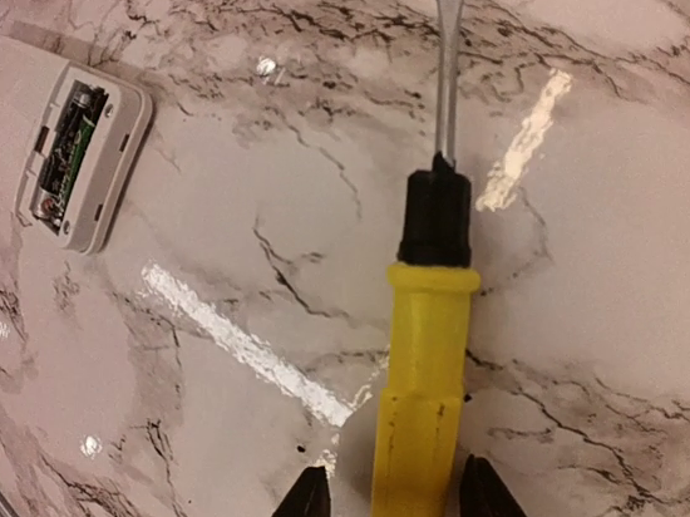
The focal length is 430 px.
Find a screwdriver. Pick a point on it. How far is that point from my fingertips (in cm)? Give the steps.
Where the fingertips would meet: at (395, 480), depth ≈ 9.4 cm
Screwdriver: at (433, 279), depth ≈ 7.9 cm
Forward = object depth - fingertip depth = 7.9 - 9.4 = -1.5 cm
Right of the fingertips ≈ 0.7 cm
Down from the fingertips ≈ -4.8 cm
Straight-line distance = √(forward² + right² + down²) = √((-1.5)² + 0.7² + (-4.8)²) = 5.1 cm
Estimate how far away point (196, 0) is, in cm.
10.9
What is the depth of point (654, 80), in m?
0.084
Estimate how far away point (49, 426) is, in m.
0.127
